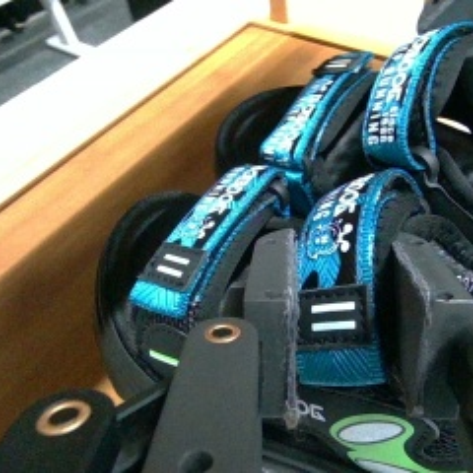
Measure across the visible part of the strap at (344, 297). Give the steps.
Physical span ≈ 4.8 cm
Edge pixels: (324, 384), (373, 175)
Span in the image = sqrt((373 - 324)^2 + (384 - 175)^2) = 215 px
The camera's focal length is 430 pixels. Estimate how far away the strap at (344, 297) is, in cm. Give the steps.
Distance = focal length * physical span / span in the image = 430 * 4.8 / 215 = 9.6 cm
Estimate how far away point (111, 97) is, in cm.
32.4
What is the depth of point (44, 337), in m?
0.204
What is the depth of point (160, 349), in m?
0.103
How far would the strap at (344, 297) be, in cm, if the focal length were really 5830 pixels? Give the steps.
Distance = focal length * physical span / span in the image = 5830 * 4.8 / 215 = 130.2 cm
